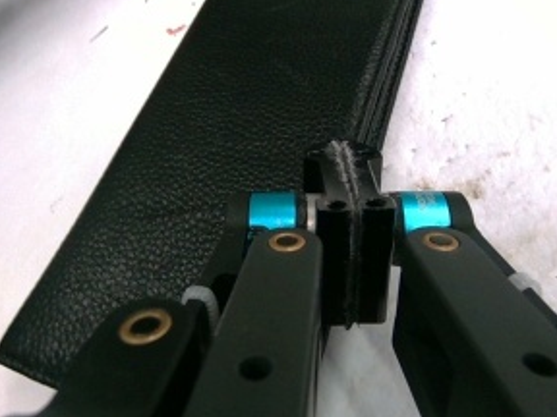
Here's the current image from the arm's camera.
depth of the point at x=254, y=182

0.132 metres

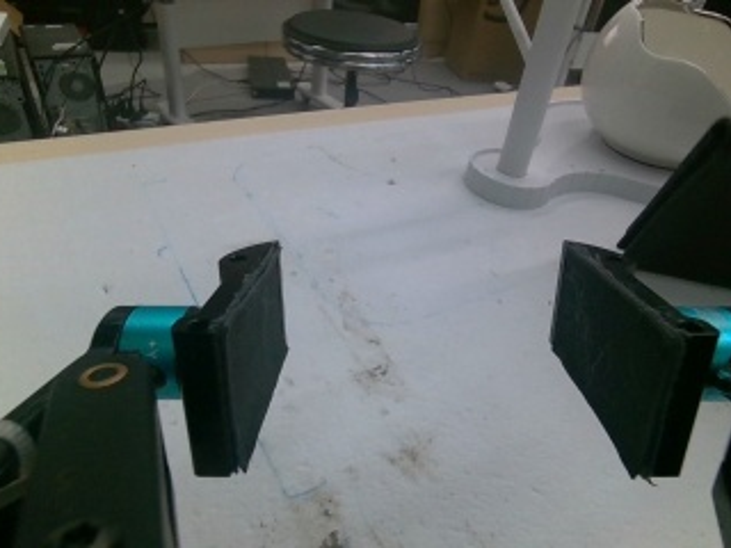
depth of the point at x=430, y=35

2.699 metres

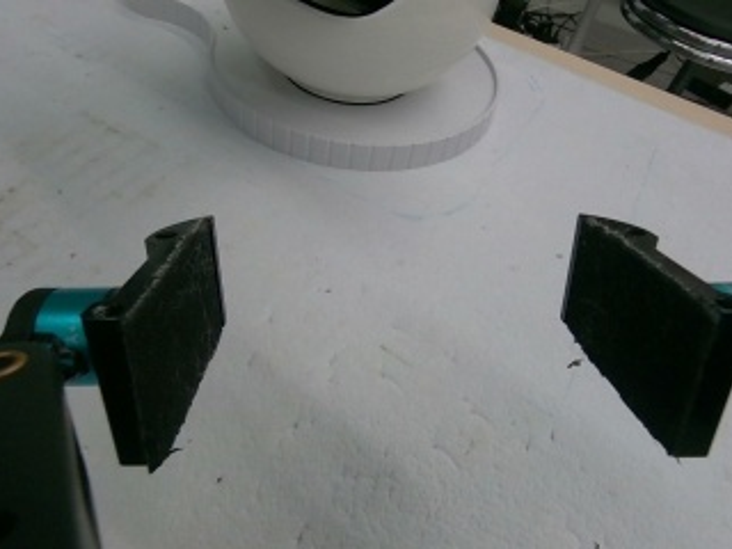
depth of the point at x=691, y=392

0.080 metres

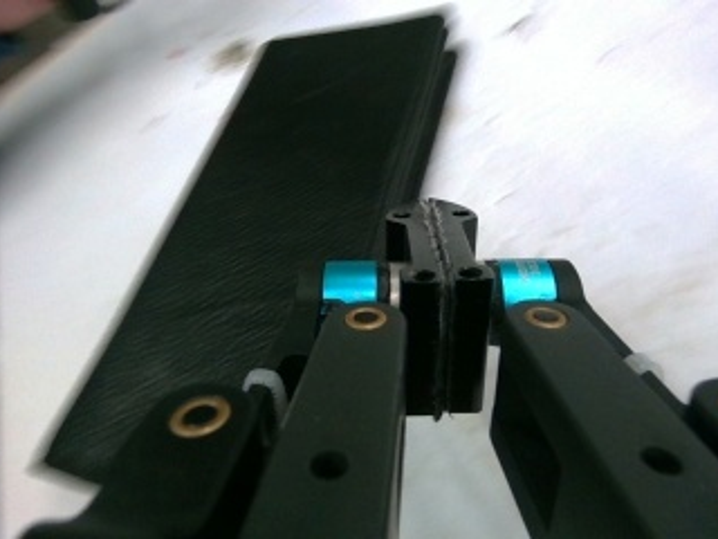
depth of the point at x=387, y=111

0.196 metres

